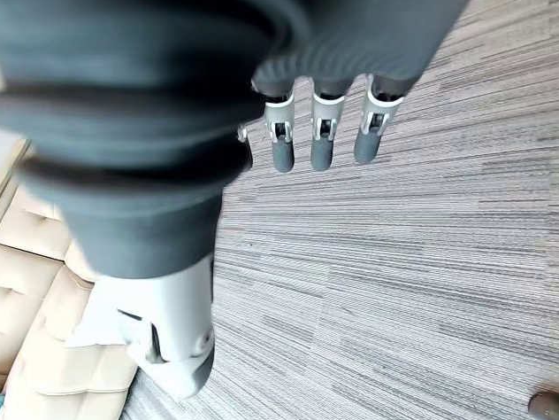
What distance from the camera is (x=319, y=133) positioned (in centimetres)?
16.0

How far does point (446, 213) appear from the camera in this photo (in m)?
0.64

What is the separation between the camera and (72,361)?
0.97m

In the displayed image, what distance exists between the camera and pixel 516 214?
558mm

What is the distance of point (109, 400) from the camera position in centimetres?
105.8

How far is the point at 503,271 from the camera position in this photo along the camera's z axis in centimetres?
53.4

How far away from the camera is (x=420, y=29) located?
7.2 centimetres

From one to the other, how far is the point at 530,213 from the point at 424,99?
0.39m

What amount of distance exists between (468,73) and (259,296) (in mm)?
834

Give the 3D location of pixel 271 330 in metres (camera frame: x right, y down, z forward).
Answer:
(-0.022, 0.363, 0.818)

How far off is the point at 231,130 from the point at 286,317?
2.653 feet

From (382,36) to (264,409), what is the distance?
89.4cm

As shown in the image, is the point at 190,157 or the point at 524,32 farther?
the point at 524,32

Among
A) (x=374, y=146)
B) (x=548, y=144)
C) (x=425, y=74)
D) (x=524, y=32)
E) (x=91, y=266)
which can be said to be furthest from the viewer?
(x=425, y=74)

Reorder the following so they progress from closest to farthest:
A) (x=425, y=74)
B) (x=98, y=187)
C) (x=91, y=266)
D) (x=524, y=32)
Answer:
(x=98, y=187), (x=91, y=266), (x=524, y=32), (x=425, y=74)

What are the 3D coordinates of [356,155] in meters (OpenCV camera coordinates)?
(0.049, -0.034, 0.179)

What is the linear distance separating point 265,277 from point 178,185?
880 mm

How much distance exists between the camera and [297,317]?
2.557 feet

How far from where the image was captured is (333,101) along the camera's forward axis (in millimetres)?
133

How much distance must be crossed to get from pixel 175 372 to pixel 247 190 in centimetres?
105.8

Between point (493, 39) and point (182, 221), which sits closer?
point (182, 221)

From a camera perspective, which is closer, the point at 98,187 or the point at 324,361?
the point at 98,187

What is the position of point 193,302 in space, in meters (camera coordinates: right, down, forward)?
(-0.031, 0.033, 0.098)
